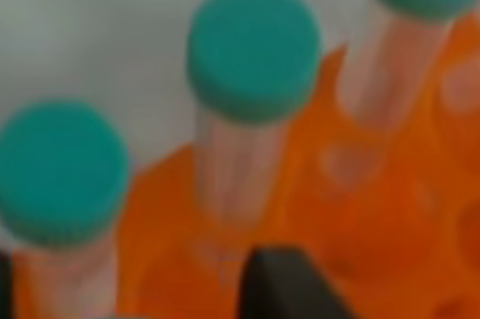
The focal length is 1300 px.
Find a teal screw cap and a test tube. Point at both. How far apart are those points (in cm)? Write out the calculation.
Teal screw cap: pixel (256, 33), depth ≈ 19.4 cm
Test tube: pixel (61, 159), depth ≈ 18.3 cm
Difference in the image plane ≈ 3.4 cm
Depth difference = 19.4 − 18.3 = 1.1 cm
Total distance = √(difference in the image plane² + depth difference²) = √(3.4² + 1.1²) = 3.6 cm
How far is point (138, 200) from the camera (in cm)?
24.7
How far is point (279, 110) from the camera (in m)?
0.193
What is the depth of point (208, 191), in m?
0.235
